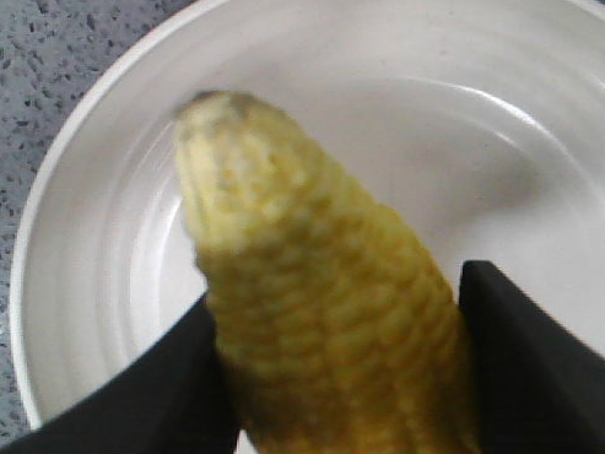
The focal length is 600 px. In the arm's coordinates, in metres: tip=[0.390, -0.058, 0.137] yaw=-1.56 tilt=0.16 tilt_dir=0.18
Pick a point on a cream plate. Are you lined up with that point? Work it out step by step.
Cream plate: at (543, 142)
Where the gripper would land: (353, 304)
Offset right in the image ~ 0.051 m
Offset up in the image ~ 0.023 m
Image right, in the arm's axes = (cos(yaw), sin(yaw)) = (cos(-1.56), sin(-1.56)) = (0.011, -1.000)
Image up, in the arm's axes = (-sin(yaw), cos(yaw)) = (1.000, 0.011)
Move = offset right * image right + offset up * image up = 0.051 * (0.011, -1.000) + 0.023 * (1.000, 0.011) = (0.024, -0.051) m
New position = tip + move = (0.390, -0.058) + (0.024, -0.051) = (0.414, -0.109) m
Distance to move = sqrt(0.024**2 + (-0.051)**2) = 0.056 m
Lined up (within 0.02 m)? 0.056 >= 0.02, so no
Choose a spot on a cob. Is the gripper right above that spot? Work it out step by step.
Cob: at (344, 341)
Where the gripper would land: (353, 304)
Offset right in the image ~ -0.002 m
Offset up in the image ~ 0.010 m, ignoring height (the point only appears below the landing spot because of the viewpoint)
Image right, in the arm's axes = (cos(yaw), sin(yaw)) = (cos(-1.56), sin(-1.56)) = (0.011, -1.000)
Image up, in the arm's axes = (-sin(yaw), cos(yaw)) = (1.000, 0.011)
Move = offset right * image right + offset up * image up = -0.002 * (0.011, -1.000) + 0.010 * (1.000, 0.011) = (0.010, 0.002) m
New position = tip + move = (0.390, -0.058) + (0.010, 0.002) = (0.400, -0.056) m
Distance to move = sqrt(0.010**2 + 0.002**2) = 0.010 m
Lined up (within 0.02 m)? 0.010 < 0.02, so yes
